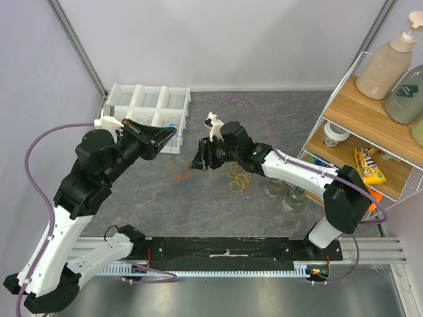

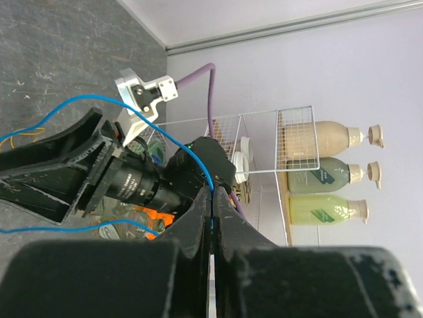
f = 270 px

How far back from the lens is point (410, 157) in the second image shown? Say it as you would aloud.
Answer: Seventy-three centimetres
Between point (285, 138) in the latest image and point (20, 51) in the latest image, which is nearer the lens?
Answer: Point (20, 51) in the latest image
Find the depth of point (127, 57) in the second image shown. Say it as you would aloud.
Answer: Seventy-six centimetres
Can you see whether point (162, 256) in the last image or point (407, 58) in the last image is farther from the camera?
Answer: Point (407, 58) in the last image
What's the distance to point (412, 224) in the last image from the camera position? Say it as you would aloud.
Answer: Seventy-one centimetres
